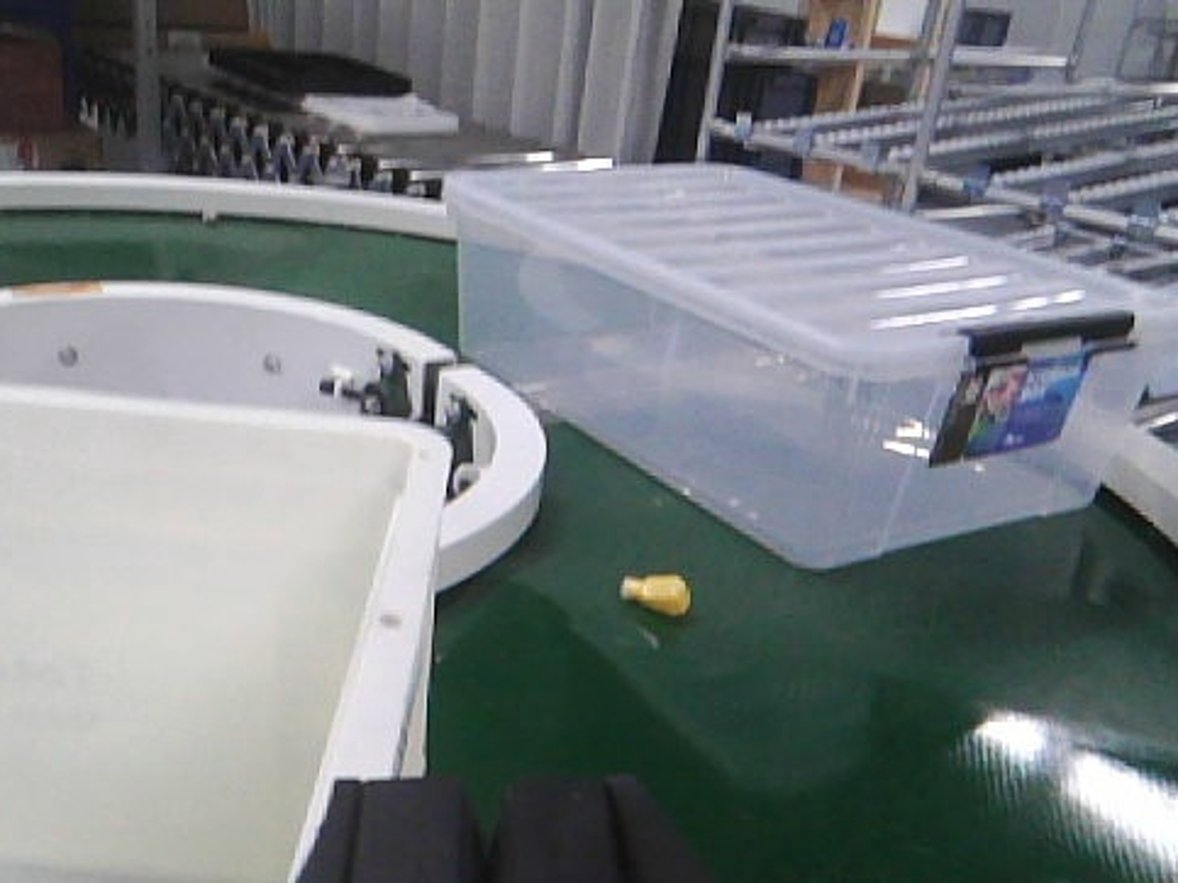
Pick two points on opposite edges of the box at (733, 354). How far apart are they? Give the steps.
Real size ≈ 59.0 cm
Edge pixels: (458, 274), (1102, 463)
Apparent size = √((1102 - 458)² + (463 - 274)²) = 671 px
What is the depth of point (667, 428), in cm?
96.7
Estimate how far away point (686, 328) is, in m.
0.914
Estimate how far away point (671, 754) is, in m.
0.654
